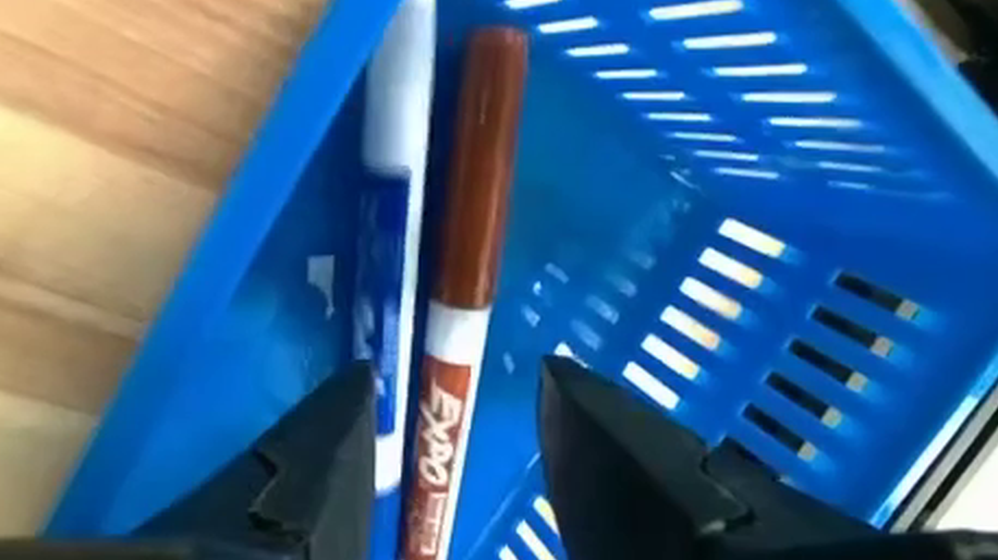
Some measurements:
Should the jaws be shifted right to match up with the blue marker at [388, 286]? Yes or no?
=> No.
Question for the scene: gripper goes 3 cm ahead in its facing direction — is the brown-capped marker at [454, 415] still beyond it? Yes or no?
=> No.
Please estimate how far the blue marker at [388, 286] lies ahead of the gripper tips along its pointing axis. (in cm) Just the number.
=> 0.8
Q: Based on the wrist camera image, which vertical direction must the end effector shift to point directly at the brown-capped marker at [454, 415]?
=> down
